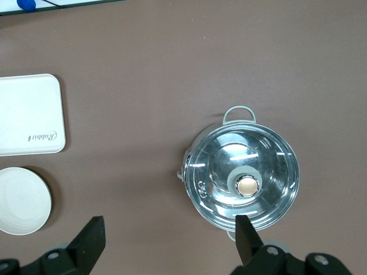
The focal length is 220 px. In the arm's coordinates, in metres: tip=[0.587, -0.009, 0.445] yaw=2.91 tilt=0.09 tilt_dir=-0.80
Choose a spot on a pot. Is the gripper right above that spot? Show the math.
Pot: at (243, 175)
Spot straight below the gripper: (190, 155)
Error right in the image ≈ 0.105 m
Error up in the image ≈ -0.033 m
Image right, in the arm's axes = (cos(yaw), sin(yaw)) = (cos(2.91), sin(2.91)) = (-0.973, 0.230)
Image up, in the arm's axes = (-sin(yaw), cos(yaw)) = (-0.230, -0.973)
Move = error right × image right + error up × image up = 0.105 × (-0.973, 0.230) + (-0.033) × (-0.230, -0.973) = (-0.095, 0.056) m
New position = tip + move = (0.587, -0.009) + (-0.095, 0.056) = (0.492, 0.047) m
Length of the move = √((-0.095)² + 0.056²) = 0.110 m
Lined up (within 0.02 m)? 0.110 ≥ 0.02, so no
